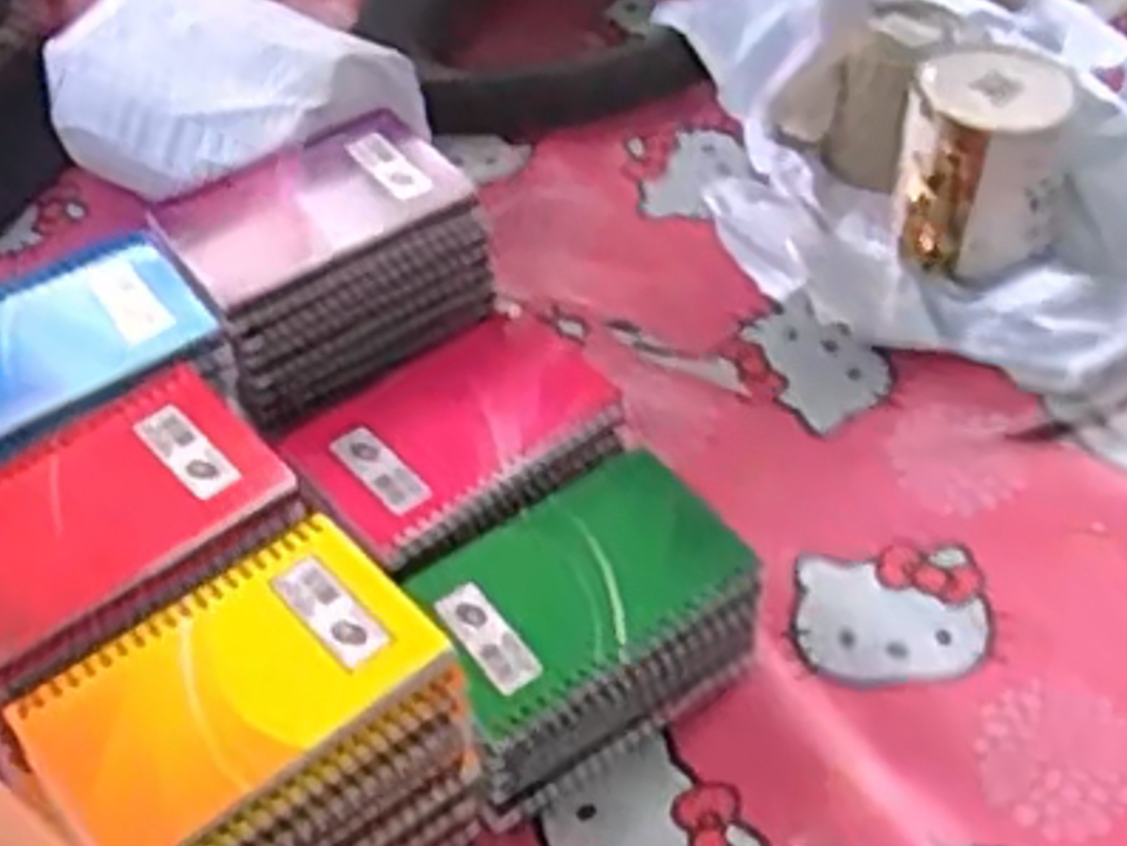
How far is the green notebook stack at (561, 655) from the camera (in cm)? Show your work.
Opposite edges: (473, 726), (755, 557)
Physical span ≈ 13.4 cm
Span in pixels = √((755 − 473)² + (726 − 557)²) = 329 px
Focal length ≈ 1600 px
Depth = focal length × physical span ÷ span in pixels = 1600 × 13.4 ÷ 329 = 65.2 cm
